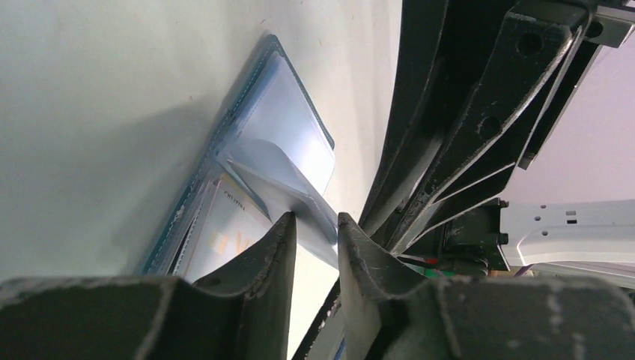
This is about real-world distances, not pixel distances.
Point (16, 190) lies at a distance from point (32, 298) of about 80 mm.
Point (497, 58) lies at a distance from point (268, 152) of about 105 mm.
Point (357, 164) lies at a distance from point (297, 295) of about 151 mm.
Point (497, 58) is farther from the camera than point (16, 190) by 27 mm.
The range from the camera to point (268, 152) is 160 mm.
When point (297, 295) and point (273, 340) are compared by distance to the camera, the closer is point (273, 340).
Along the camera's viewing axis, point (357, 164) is 337 mm out.
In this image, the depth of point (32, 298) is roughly 32 mm.
